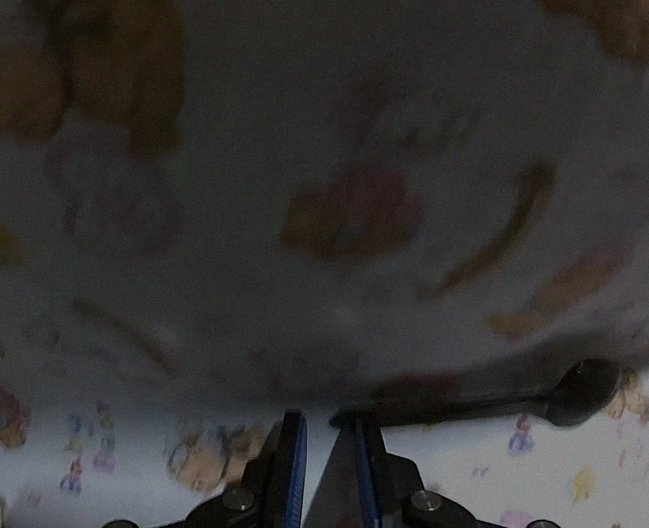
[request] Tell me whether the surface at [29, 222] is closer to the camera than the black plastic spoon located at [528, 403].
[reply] yes
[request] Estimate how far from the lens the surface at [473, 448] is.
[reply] 12.0 cm or so.
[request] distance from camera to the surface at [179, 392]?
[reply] It's about 11.6 cm away.
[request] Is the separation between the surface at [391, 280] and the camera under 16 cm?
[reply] yes
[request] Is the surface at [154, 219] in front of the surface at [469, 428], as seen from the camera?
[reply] yes
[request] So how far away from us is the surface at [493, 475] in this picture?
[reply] About 11.3 cm from the camera.
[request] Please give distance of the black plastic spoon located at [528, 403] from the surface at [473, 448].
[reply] 3.0 cm or so.
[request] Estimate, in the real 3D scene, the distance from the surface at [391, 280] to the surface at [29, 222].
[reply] Around 7.3 cm, point to point.
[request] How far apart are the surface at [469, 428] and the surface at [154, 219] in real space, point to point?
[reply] Roughly 12.1 cm.
